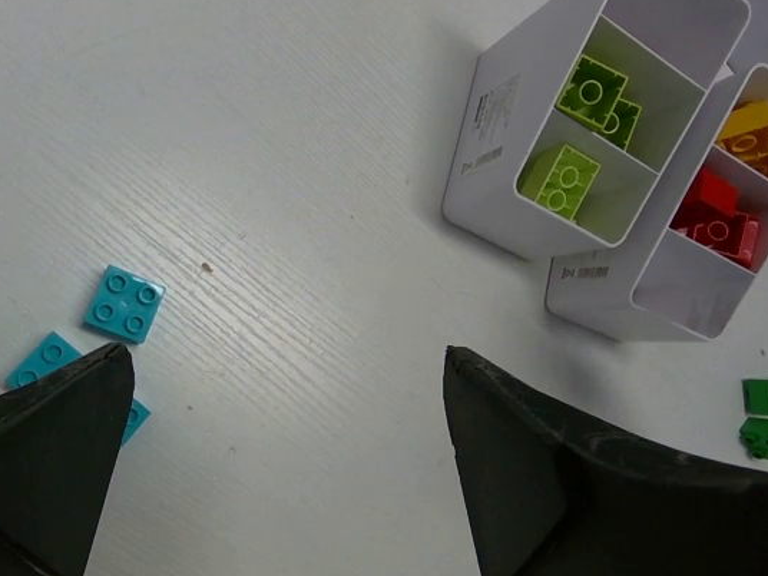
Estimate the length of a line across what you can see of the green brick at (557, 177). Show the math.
Real size ≈ 3.9 cm
Edge pixels: (543, 206), (572, 149)
Size in the image = √((572 − 543)² + (206 − 149)²) = 64 px
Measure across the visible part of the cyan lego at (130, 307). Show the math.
Real size ≈ 3.0 cm
Edge pixels: (97, 293), (153, 317)
Size in the image = √((153 − 97)² + (317 − 293)²) = 61 px
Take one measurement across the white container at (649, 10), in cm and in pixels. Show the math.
Real size ≈ 13.8 cm
Edge pixels: (496, 44), (676, 147)
Size in the image = √((676 − 496)² + (147 − 44)²) = 207 px
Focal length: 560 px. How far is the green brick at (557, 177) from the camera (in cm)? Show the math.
Depth = focal length × real size / size in the image = 560 × 3.9 / 64 = 34.1 cm
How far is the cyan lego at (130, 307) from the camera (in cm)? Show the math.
Depth = focal length × real size / size in the image = 560 × 3.0 / 61 = 27.5 cm
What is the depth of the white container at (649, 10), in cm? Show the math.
Depth = focal length × real size / size in the image = 560 × 13.8 / 207 = 37.3 cm
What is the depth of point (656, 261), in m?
0.40
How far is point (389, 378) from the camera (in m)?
0.36
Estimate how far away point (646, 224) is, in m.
0.36
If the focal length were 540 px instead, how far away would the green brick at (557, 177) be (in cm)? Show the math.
Depth = focal length × real size / size in the image = 540 × 3.9 / 64 = 32.9 cm
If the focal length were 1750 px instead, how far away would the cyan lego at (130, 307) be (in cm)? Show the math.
Depth = focal length × real size / size in the image = 1750 × 3.0 / 61 = 86.1 cm
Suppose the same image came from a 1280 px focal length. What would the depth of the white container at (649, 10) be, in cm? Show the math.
Depth = focal length × real size / size in the image = 1280 × 13.8 / 207 = 85.3 cm
